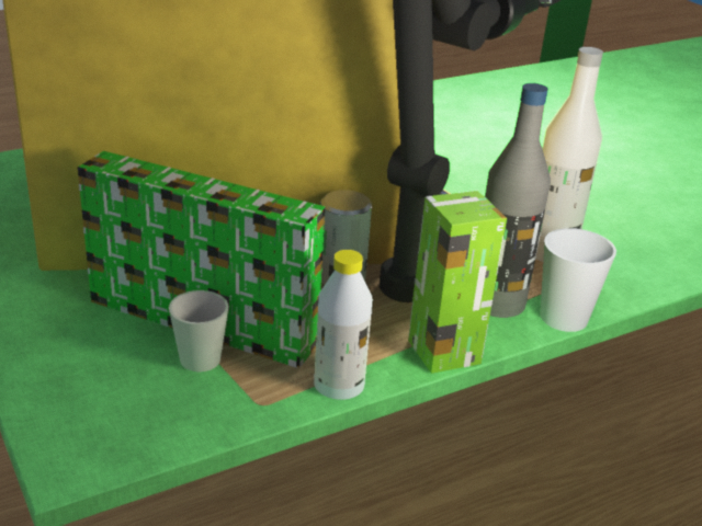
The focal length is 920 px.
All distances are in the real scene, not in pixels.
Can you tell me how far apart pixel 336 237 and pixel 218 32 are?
0.295m

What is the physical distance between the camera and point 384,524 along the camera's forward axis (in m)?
2.133

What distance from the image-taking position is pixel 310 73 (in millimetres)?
1138

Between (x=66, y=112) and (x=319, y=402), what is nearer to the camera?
(x=319, y=402)

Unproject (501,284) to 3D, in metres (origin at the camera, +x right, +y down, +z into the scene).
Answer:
(0.191, 0.027, 1.181)

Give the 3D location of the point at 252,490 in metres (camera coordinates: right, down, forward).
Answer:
(-0.234, 0.543, 2.193)

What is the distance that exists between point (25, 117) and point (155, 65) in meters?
0.174

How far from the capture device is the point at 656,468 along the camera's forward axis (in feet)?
7.730

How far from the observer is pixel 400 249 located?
119.8cm

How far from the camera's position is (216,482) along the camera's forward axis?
7.236 feet

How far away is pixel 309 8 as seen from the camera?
109.4cm

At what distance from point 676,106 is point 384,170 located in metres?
0.921

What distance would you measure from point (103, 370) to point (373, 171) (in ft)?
1.419

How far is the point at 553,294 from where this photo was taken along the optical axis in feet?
3.837

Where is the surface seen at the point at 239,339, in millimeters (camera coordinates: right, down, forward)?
(-134, 92, 1104)

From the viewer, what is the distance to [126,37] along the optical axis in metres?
1.082

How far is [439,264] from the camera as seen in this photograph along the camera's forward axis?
1035 millimetres

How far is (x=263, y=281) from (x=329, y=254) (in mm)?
181

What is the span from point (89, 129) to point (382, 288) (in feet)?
1.407

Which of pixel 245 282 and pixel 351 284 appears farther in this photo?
pixel 245 282
